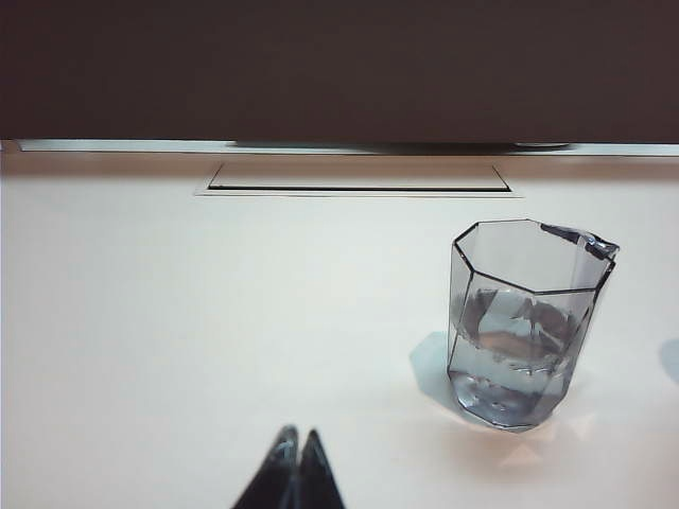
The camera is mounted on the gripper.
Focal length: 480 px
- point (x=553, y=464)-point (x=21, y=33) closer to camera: point (x=553, y=464)
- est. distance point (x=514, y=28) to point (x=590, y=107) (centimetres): 15.8
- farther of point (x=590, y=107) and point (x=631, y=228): point (x=590, y=107)
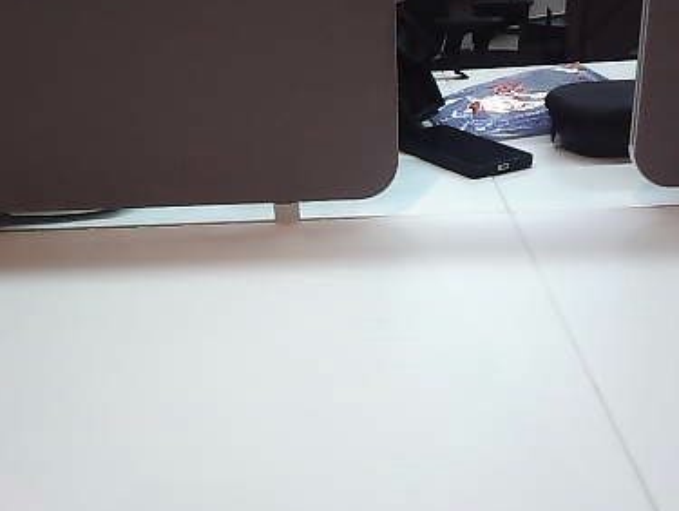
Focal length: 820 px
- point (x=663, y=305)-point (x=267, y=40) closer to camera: point (x=663, y=305)
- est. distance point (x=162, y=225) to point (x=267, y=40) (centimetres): 20.3
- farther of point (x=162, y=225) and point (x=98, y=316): point (x=162, y=225)
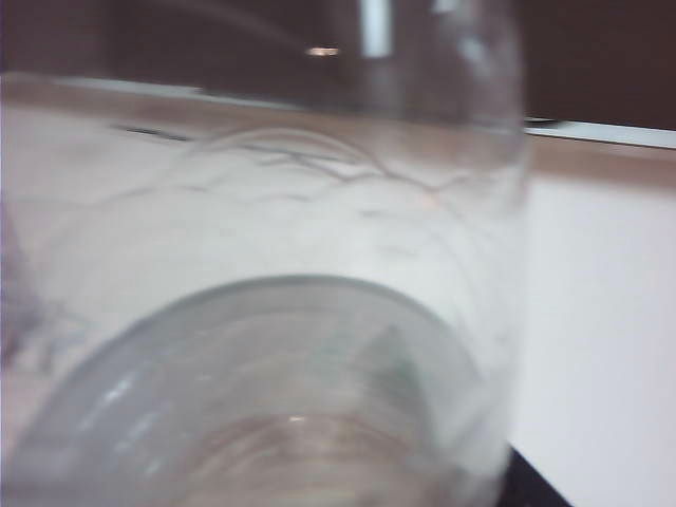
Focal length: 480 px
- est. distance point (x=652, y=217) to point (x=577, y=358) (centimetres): 17.9
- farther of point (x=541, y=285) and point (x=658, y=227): point (x=658, y=227)
